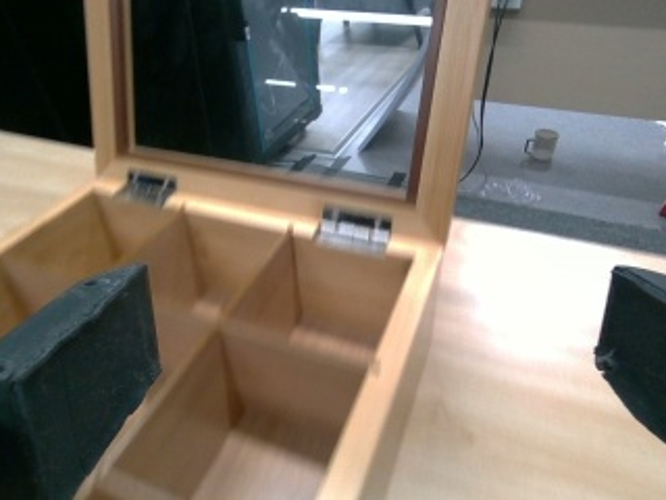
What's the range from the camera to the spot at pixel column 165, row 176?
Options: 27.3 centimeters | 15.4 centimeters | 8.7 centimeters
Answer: 27.3 centimeters
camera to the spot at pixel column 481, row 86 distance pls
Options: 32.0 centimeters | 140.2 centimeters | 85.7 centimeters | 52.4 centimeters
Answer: 140.2 centimeters
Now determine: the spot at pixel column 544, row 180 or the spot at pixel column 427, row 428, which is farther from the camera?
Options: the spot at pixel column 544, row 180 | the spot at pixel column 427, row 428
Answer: the spot at pixel column 544, row 180
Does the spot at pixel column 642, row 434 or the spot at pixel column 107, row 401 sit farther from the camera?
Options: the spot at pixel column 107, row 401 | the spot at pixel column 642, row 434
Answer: the spot at pixel column 642, row 434
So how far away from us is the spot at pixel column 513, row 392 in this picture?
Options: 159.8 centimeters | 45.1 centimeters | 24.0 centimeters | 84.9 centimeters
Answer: 24.0 centimeters
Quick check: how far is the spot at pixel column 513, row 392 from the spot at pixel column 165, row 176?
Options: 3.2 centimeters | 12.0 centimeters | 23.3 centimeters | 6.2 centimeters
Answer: 23.3 centimeters
